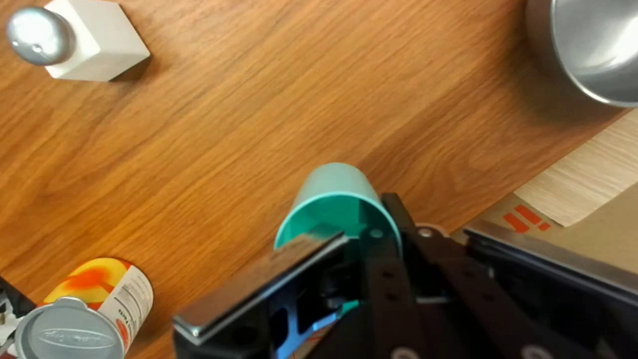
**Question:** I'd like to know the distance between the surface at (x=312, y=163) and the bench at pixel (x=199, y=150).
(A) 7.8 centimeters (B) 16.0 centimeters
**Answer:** A

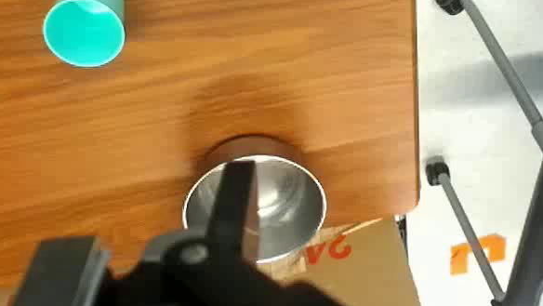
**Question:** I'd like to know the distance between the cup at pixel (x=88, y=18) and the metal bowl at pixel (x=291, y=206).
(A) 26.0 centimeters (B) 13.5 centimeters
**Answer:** A

